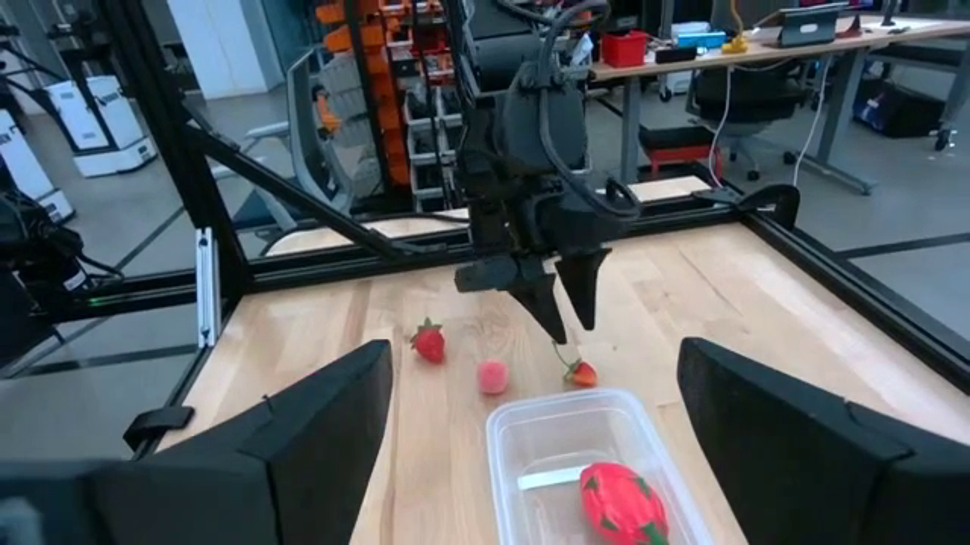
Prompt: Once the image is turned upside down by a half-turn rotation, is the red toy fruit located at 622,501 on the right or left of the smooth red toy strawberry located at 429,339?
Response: left

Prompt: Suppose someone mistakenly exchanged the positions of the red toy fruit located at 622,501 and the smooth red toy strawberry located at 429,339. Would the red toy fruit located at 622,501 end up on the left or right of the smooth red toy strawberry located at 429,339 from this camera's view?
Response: left

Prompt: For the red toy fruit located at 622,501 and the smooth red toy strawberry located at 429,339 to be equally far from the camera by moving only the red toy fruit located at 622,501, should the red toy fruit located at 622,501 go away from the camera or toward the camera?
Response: away from the camera

